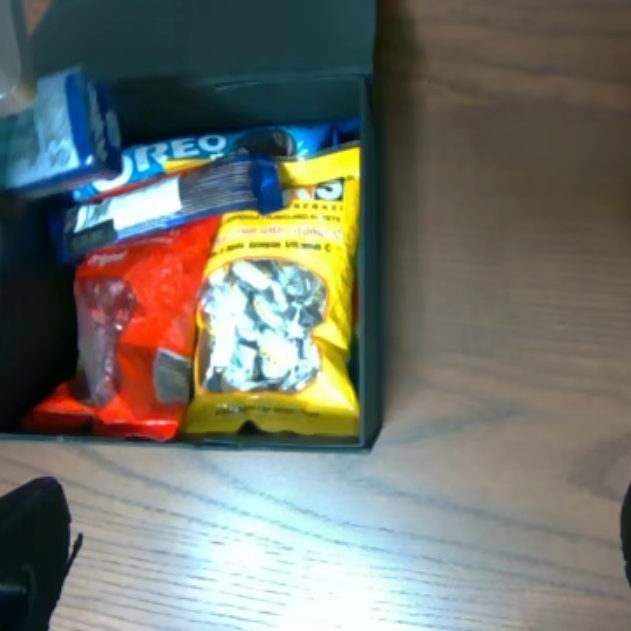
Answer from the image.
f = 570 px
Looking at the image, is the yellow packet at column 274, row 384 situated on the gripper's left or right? Going by the photo, left.
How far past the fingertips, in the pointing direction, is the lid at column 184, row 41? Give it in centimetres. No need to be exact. 26 centimetres ahead.
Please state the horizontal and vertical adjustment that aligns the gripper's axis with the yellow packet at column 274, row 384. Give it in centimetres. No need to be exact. Shift 3 centimetres to the left and 9 centimetres down.
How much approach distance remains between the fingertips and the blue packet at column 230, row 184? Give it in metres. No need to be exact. Still 0.21 metres.
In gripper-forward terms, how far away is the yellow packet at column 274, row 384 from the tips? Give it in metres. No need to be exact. 0.19 metres from the fingertips.
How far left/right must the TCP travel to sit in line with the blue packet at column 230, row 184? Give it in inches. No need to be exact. About 2 inches to the left.
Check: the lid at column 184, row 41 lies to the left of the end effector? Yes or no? yes
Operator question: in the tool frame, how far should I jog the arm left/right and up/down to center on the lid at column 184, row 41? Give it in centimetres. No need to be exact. In the gripper's frame, pointing the fingers straight at the lid at column 184, row 41 calls for a shift of 8 centimetres to the left and 8 centimetres up.
